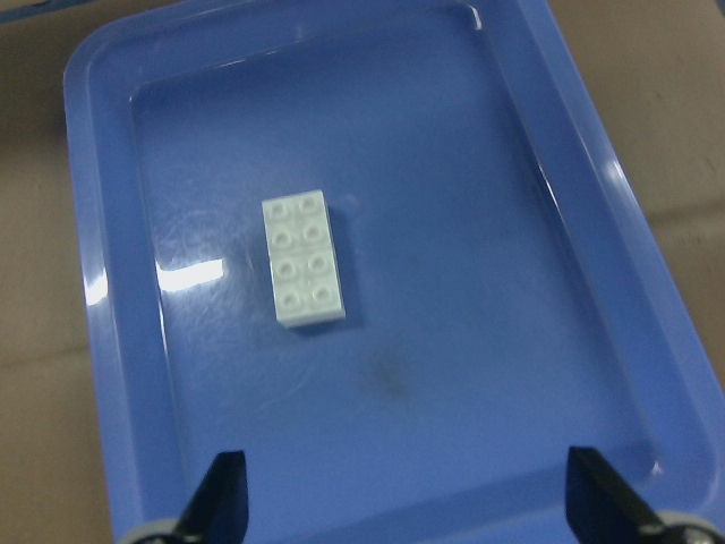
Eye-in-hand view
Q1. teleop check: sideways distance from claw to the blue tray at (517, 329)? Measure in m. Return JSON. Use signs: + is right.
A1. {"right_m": 0.063}

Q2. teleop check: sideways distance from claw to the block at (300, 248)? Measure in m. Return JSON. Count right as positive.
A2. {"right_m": -0.044}

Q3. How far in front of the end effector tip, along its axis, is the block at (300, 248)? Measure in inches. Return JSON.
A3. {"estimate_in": 4.3}

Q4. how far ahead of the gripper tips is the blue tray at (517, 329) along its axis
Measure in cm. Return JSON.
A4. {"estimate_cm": 10.4}

